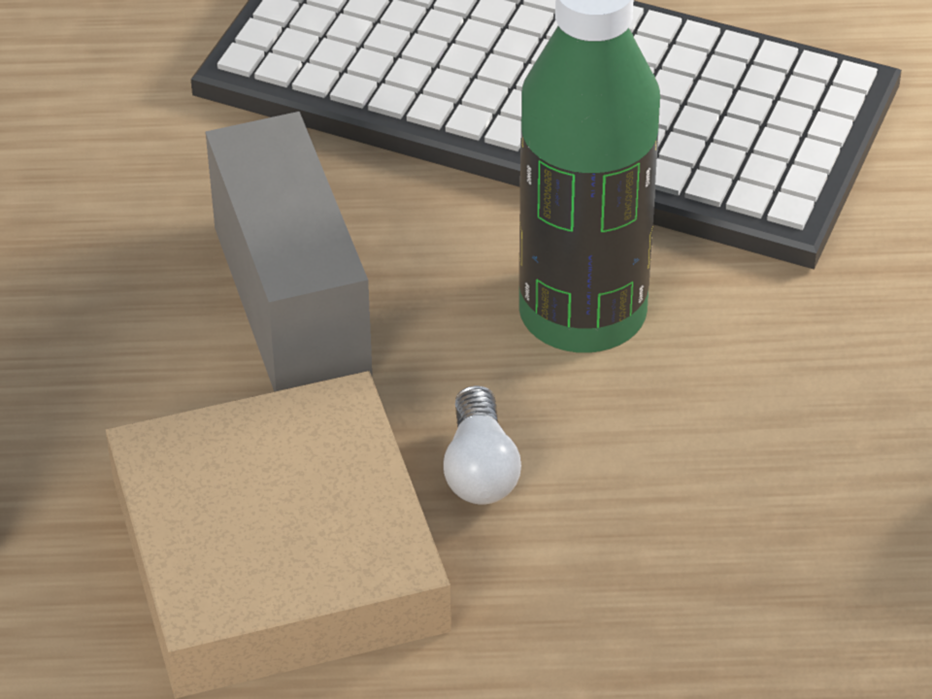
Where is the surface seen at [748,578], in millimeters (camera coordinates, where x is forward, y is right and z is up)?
(1090, 111, -90)

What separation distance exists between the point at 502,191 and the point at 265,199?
13.2cm

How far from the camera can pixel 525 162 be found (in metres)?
1.118

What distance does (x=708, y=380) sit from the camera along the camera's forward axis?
116.3 cm

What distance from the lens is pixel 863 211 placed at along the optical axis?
1.233 m

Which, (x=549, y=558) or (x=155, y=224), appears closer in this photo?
(x=549, y=558)

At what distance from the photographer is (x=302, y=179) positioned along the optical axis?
1.165 metres

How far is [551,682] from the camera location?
1056 millimetres

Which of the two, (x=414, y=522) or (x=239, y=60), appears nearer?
(x=414, y=522)

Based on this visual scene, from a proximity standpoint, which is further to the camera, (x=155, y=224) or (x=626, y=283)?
(x=155, y=224)

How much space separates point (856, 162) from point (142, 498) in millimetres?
366

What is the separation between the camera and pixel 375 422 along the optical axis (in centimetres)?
110.7

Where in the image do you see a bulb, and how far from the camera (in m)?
[481,450], 1.097 m

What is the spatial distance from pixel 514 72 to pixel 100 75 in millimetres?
195

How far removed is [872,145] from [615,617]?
0.299 meters

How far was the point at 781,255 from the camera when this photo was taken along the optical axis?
3.960 feet

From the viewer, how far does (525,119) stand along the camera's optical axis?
43.41 inches

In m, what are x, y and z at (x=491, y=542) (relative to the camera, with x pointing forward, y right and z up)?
(1.104, 0.010, -0.077)

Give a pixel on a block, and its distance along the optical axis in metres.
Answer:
(289, 251), 1.135 metres
